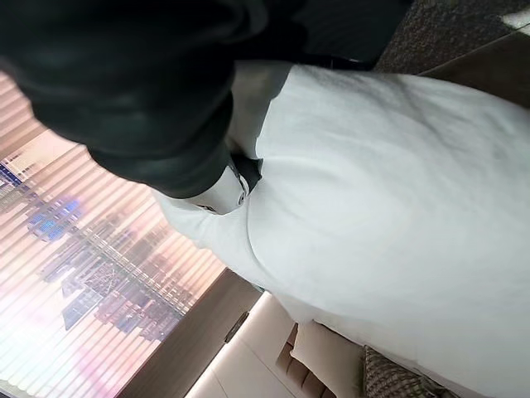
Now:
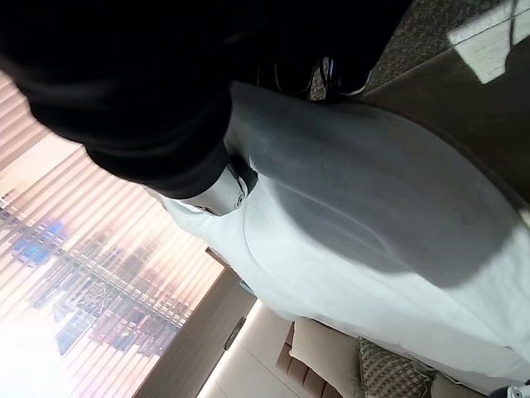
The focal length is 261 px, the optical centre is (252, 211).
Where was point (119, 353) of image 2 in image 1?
[122, 334]
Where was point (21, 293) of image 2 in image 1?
[33, 265]
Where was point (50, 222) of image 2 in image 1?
[66, 199]
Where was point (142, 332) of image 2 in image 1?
[146, 315]
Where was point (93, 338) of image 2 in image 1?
[99, 317]
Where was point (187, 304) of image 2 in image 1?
[192, 293]
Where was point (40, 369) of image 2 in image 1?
[44, 341]
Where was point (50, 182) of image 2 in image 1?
[69, 160]
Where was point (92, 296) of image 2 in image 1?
[101, 275]
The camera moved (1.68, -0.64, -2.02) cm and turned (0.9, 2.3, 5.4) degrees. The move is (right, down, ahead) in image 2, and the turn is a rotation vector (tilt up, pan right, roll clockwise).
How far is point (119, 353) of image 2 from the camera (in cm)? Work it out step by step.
Same point in image 1: (122, 334)
Lens distortion: small
Corrected for the turn = (122, 334) rotated by (-0.9, -2.3, -5.4) degrees = (120, 354)
Disparity in x = 120 - 119 = 1 px, too small to triangulate
Depth by eye ~ 157.3 cm
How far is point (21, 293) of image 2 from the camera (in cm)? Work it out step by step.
Same point in image 1: (33, 265)
Lens distortion: small
Corrected for the turn = (33, 265) rotated by (-0.9, -2.3, -5.4) degrees = (20, 293)
Disparity in x = 20 - 21 = -1 px, too small to triangulate
Depth by eye ~ 132.1 cm
